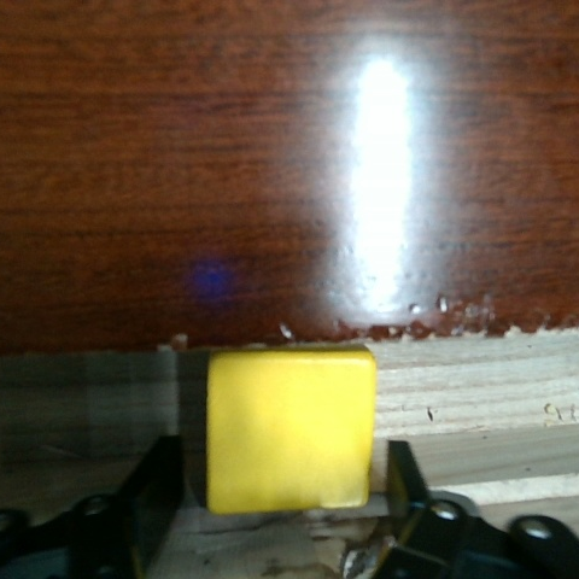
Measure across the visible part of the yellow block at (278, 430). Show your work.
Physical span: about 4.8 cm
Endpoints: (208, 430), (372, 430)
Span in pixels = 372 - 208 = 164 px
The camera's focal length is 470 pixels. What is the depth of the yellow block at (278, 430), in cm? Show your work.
Depth = focal length * physical span / span in pixels = 470 * 4.8 / 164 = 13.8 cm
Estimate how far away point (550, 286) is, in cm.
10.3
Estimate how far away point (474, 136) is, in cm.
9.7
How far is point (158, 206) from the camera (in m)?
0.09
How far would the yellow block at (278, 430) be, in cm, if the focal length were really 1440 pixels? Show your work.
Depth = focal length * physical span / span in pixels = 1440 * 4.8 / 164 = 42.1 cm
